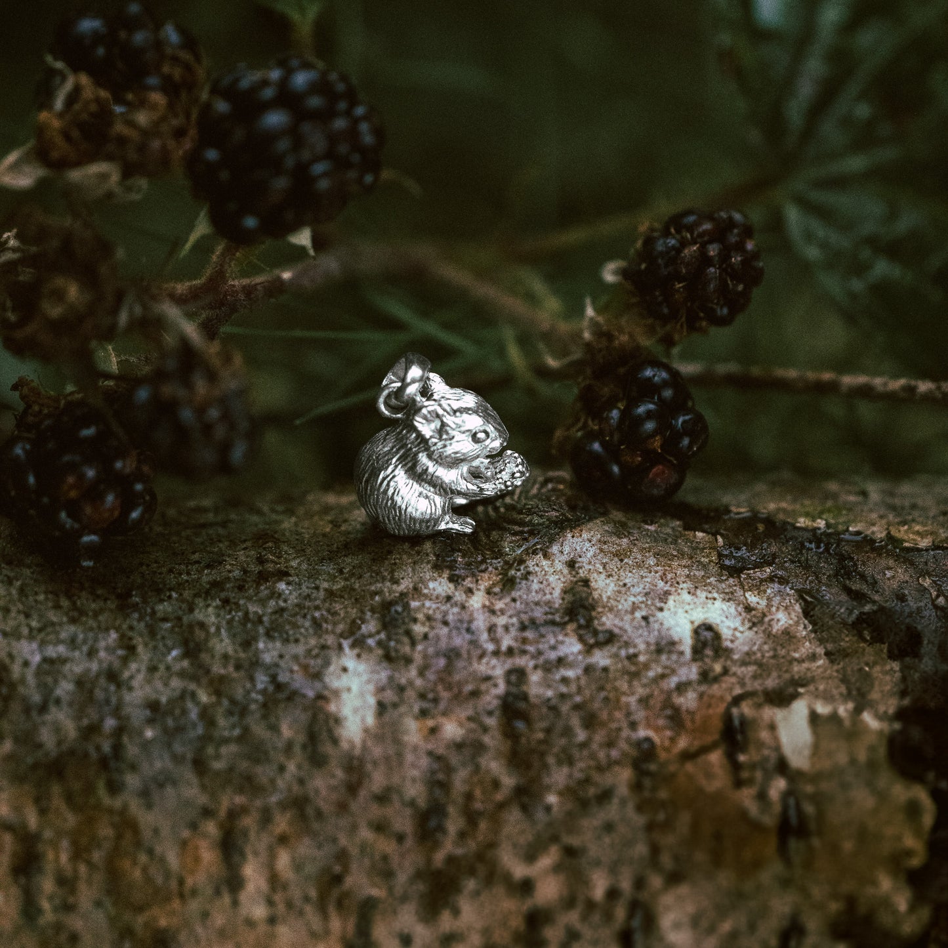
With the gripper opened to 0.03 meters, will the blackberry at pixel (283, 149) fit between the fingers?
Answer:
Yes.
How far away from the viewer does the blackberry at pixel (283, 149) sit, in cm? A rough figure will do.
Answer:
11 centimeters.
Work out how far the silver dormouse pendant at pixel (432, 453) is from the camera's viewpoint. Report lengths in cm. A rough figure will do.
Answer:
12 centimeters.
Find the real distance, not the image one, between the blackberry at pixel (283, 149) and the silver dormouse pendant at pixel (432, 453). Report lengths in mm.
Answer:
31 millimeters.
